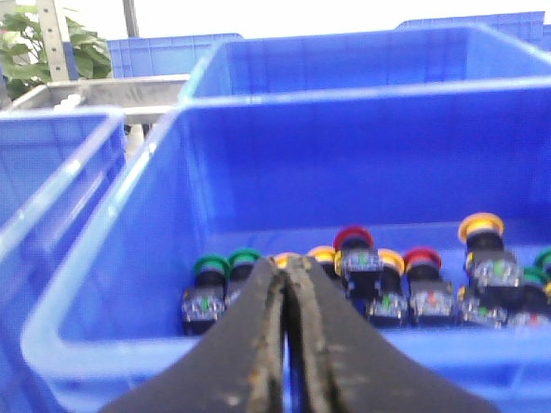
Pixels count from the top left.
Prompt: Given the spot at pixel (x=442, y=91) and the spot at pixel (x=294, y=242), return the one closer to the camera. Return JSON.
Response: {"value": "spot at pixel (x=442, y=91)"}

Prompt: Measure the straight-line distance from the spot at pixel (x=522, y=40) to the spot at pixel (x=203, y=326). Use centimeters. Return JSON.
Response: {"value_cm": 145.2}

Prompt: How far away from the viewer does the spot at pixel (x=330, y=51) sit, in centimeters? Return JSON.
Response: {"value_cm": 74.2}

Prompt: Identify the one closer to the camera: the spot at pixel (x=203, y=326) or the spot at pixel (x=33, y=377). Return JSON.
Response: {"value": "spot at pixel (x=33, y=377)"}

